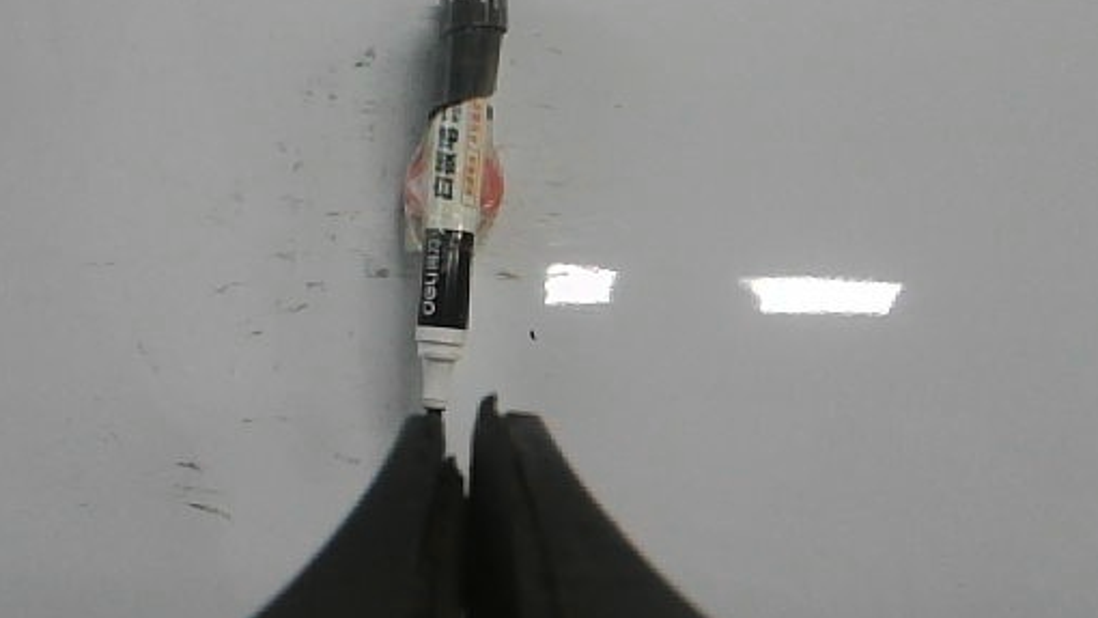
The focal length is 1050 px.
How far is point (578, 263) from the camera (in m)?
0.33
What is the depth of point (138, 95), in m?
0.33
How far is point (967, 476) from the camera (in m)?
0.32
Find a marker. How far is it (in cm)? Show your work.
Position in the image: (455, 166)
Opposite edges: (412, 176), (499, 191)
Apparent size = √((499 − 412)² + (191 − 176)²) = 88 px
Real size ≈ 2.6 cm
Depth = focal length × real size / apparent size = 1050 × 2.6 / 88 = 31.0 cm
